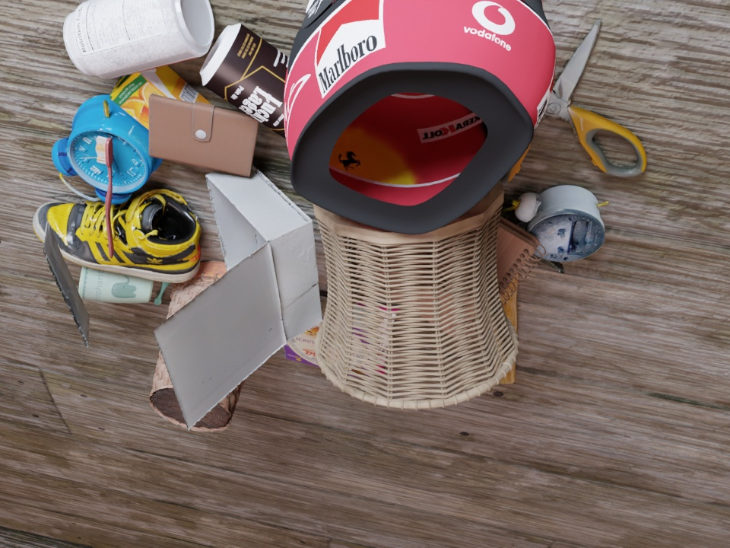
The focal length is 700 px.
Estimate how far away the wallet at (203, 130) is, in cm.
77.8
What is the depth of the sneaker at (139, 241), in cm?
94.1
